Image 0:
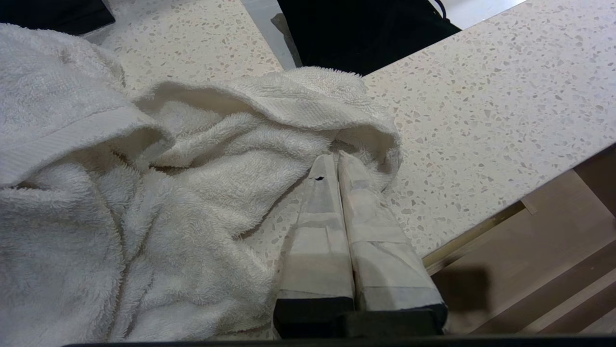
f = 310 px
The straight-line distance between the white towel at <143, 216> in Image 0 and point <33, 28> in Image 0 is 21 centimetres.
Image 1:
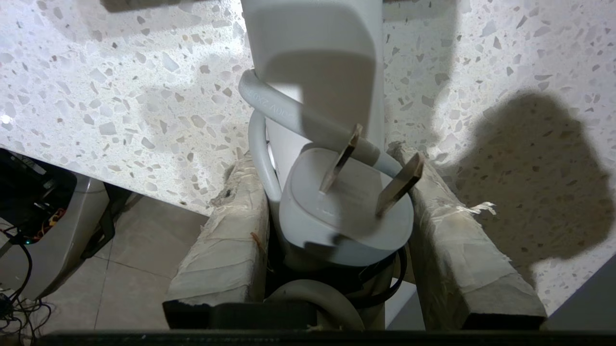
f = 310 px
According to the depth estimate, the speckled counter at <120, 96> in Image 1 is 12 centimetres from the camera.
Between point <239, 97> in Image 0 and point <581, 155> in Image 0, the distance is 23 centimetres.
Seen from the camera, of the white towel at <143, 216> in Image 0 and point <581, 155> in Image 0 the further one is point <581, 155> in Image 0.
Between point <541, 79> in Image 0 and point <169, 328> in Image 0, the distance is 30 centimetres.
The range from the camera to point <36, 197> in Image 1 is 86 centimetres.
